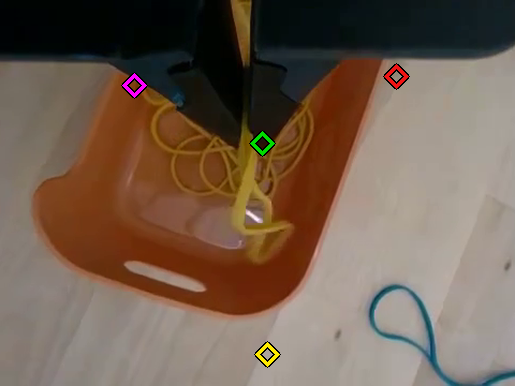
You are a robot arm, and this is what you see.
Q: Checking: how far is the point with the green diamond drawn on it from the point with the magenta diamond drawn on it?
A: 9.7 cm
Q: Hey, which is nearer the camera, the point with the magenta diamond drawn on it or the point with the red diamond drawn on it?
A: the point with the magenta diamond drawn on it
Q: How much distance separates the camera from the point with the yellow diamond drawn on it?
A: 19.2 cm
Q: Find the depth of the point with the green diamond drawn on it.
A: 10.0 cm
